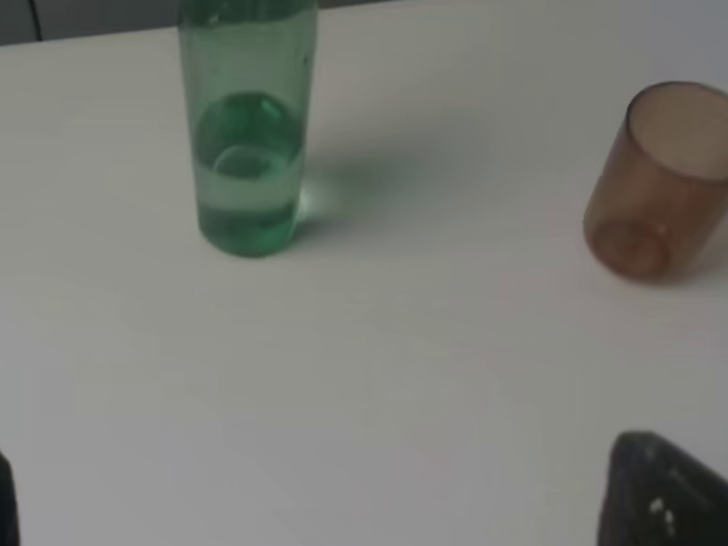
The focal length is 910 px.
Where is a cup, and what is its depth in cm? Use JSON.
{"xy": [665, 181], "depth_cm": 45.4}
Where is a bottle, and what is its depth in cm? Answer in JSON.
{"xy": [247, 98], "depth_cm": 43.2}
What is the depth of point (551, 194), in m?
0.559
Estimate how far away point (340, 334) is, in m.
0.494
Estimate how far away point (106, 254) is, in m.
0.522
